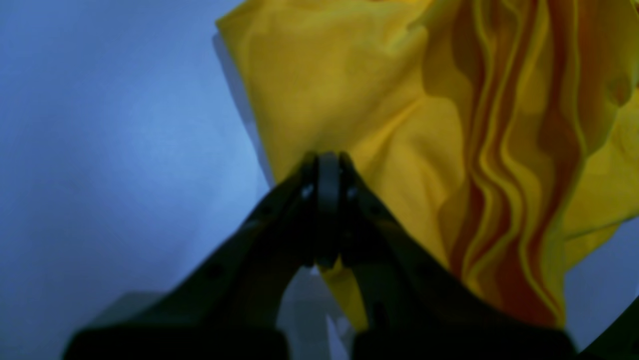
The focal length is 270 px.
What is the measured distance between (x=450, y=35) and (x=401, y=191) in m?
0.087

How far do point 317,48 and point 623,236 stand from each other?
21.5 cm

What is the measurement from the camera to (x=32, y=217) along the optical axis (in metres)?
0.102

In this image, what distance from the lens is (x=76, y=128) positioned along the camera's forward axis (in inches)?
4.15

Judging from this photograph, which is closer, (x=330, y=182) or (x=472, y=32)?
(x=330, y=182)

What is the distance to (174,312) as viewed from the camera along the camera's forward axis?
0.052 m

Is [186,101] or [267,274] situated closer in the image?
[267,274]

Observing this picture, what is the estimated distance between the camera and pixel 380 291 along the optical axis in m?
0.076

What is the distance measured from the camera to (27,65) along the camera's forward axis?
10.2 centimetres

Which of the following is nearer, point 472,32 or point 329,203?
point 329,203

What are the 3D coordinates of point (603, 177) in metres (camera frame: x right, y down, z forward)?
(0.166, -0.003, 0.158)

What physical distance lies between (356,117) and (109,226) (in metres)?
0.112

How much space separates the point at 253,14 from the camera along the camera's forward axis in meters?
0.118

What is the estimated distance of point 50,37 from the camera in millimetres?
105

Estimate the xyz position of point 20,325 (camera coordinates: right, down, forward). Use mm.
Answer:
(-116, 54, 100)

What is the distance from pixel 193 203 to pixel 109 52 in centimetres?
7.0

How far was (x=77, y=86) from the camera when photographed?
0.106 meters

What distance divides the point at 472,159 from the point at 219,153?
123 millimetres

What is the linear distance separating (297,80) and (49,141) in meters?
0.101

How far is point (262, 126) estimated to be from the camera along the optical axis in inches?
4.65

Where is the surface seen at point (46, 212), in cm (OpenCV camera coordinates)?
(-10.7, 1.1, 10.2)
